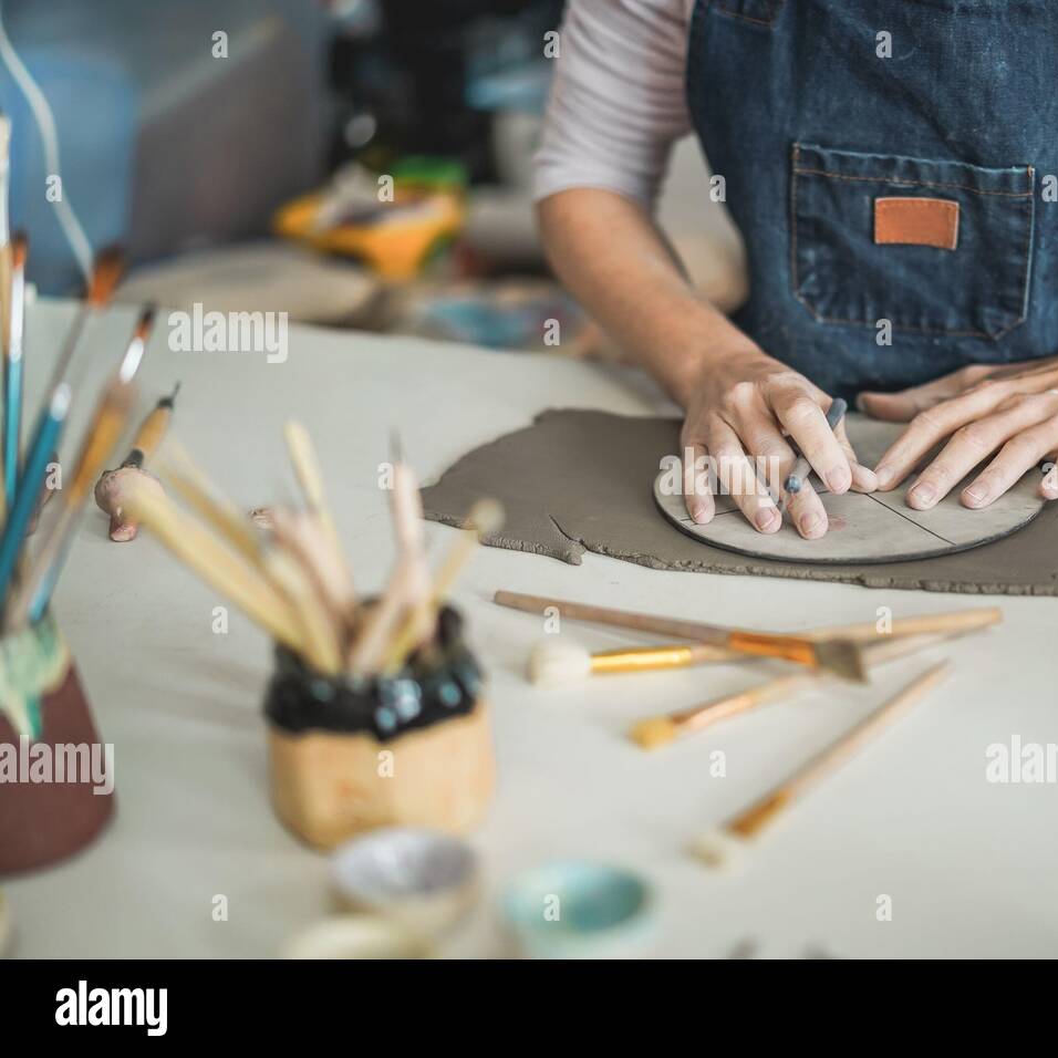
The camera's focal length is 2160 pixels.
Judging by depth only, is the ceramic cup of brushes near 344,651 nearer to the viewer than the circular clay disc near 864,516? True or false? true
Is the point at 1022,183 or is the paintbrush near 652,659 the farther one from the camera? Reply in plain English. The point at 1022,183 is farther.
How far back from the lens is the paintbrush with gold ferrule near 708,635? (Unit: cm) Reply in plain English. 102.8 cm.
Is the point at 988,216 less than 300 cm from the camera? True or false? true
What is the Euclidean distance between the paintbrush with gold ferrule near 708,635 and the circular clay disc near 864,516? (Unit: cm) Reply in plain English. ~17.3 cm
